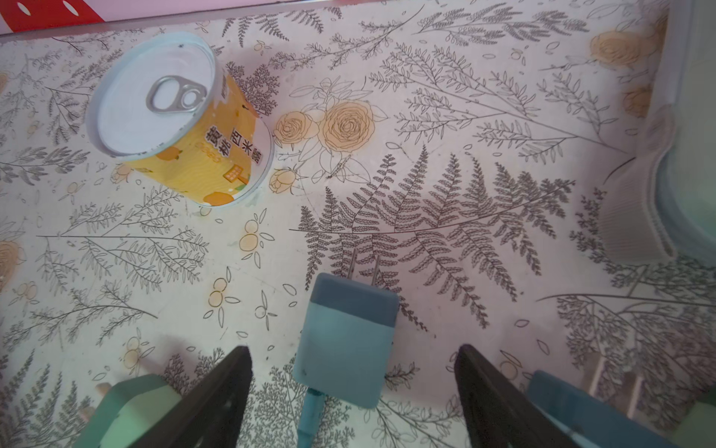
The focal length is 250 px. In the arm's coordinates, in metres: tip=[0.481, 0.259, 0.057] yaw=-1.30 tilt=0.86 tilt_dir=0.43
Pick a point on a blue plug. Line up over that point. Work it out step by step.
Blue plug: pixel (347, 341)
Spot straight below the gripper: (357, 357)
Offset right in the image: about -0.004 m
Offset up in the image: about 0.006 m
Image right, in the arm's axes = (cos(yaw), sin(yaw)) = (cos(-1.30), sin(-1.30)) = (0.267, -0.964)
Image up, in the arm's axes = (-sin(yaw), cos(yaw)) = (0.964, 0.267)
Move = offset right * image right + offset up * image up = -0.004 * (0.267, -0.964) + 0.006 * (0.964, 0.267) = (0.005, 0.005) m
New position = tip + move = (0.481, 0.259) + (0.005, 0.005) = (0.486, 0.264) m
Length of the move = sqrt(0.005^2 + 0.005^2) = 0.007 m
Already lined up (within 0.02 m)? 0.007 < 0.02, so yes
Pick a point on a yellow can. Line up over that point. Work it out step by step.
Yellow can: pixel (174, 124)
Spot straight below the gripper: (357, 357)
Offset right in the image: about -0.082 m
Offset up in the image: about 0.097 m
Image right, in the arm's axes = (cos(yaw), sin(yaw)) = (cos(-1.30), sin(-1.30)) = (0.267, -0.964)
Image up, in the arm's axes = (-sin(yaw), cos(yaw)) = (0.964, 0.267)
Move = offset right * image right + offset up * image up = -0.082 * (0.267, -0.964) + 0.097 * (0.964, 0.267) = (0.072, 0.105) m
New position = tip + move = (0.481, 0.259) + (0.072, 0.105) = (0.553, 0.364) m
Length of the move = sqrt(0.072^2 + 0.105^2) = 0.127 m
Already lined up (within 0.02 m)? 0.127 >= 0.02, so no
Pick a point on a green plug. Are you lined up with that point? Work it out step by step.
Green plug: pixel (132, 407)
Spot straight below the gripper: (357, 357)
Offset right in the image: about -0.111 m
Offset up in the image: about -0.021 m
Image right, in the arm's axes = (cos(yaw), sin(yaw)) = (cos(-1.30), sin(-1.30)) = (0.267, -0.964)
Image up, in the arm's axes = (-sin(yaw), cos(yaw)) = (0.964, 0.267)
Move = offset right * image right + offset up * image up = -0.111 * (0.267, -0.964) + (-0.021) * (0.964, 0.267) = (-0.050, 0.101) m
New position = tip + move = (0.481, 0.259) + (-0.050, 0.101) = (0.431, 0.360) m
Length of the move = sqrt((-0.050)^2 + 0.101^2) = 0.113 m
Lined up (within 0.02 m)? 0.113 >= 0.02, so no
